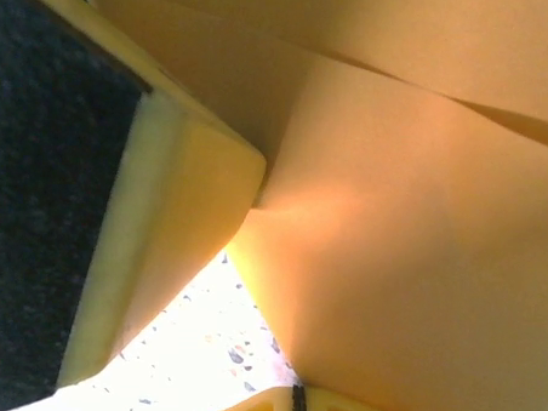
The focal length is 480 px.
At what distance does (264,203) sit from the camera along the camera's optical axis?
0.268 feet

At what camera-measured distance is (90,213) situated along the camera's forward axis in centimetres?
4.2

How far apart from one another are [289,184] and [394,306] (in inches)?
1.04

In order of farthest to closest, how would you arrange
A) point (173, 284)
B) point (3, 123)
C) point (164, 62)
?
point (164, 62), point (173, 284), point (3, 123)

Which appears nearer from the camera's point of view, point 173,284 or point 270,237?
point 173,284

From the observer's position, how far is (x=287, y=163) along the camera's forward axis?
78mm

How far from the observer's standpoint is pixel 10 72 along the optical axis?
0.034 meters

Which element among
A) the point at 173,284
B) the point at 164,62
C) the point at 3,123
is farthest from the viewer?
the point at 164,62

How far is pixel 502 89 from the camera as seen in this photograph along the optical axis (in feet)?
0.200

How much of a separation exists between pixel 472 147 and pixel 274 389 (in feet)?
0.180

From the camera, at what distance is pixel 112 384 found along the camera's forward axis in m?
0.118

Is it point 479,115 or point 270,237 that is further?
point 270,237

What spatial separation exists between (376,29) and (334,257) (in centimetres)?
3.6

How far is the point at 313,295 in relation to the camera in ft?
0.272

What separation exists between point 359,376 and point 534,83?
0.180ft

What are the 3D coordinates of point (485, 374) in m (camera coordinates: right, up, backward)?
(0.034, -0.027, -0.072)

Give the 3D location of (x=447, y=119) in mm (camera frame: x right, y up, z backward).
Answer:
(24, 12, -65)

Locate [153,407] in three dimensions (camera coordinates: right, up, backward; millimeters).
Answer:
(-29, -49, -114)

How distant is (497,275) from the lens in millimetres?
68

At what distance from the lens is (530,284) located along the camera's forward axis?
0.066m
